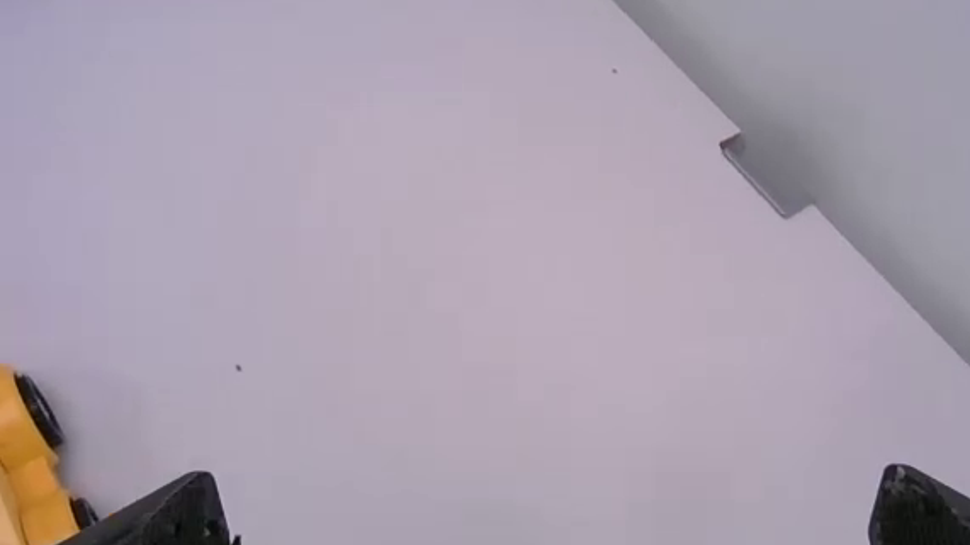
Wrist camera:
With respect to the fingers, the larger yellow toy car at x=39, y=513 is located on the left.
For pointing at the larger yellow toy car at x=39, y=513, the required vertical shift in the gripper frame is down.
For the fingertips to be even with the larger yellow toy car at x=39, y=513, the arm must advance 2.8 inches.
